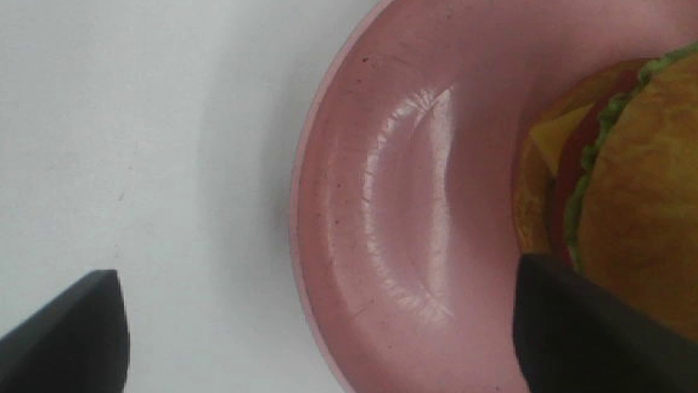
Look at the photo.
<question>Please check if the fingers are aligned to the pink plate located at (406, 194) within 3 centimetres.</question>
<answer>No</answer>
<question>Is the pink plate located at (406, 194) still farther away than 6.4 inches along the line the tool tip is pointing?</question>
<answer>No</answer>
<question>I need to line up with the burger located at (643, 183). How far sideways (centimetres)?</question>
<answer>right 9.2</answer>
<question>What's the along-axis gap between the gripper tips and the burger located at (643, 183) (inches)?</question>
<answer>1.9</answer>
